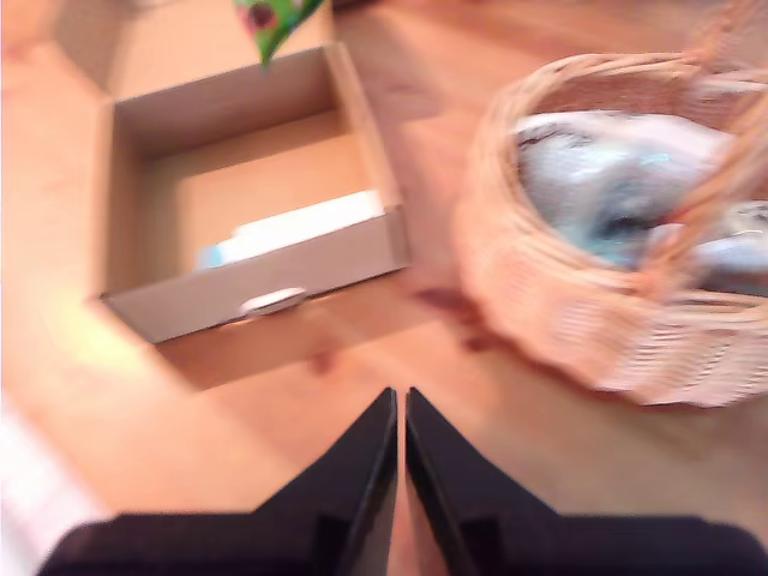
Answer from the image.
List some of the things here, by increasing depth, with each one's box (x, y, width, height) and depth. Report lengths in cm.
1. wicker basket: [456, 1, 312, 405], 24.5 cm
2. clear plastic bag: [516, 112, 215, 157], 29.8 cm
3. white tube: [198, 191, 186, 78], 43.2 cm
4. open cardboard box: [59, 0, 348, 343], 46.6 cm

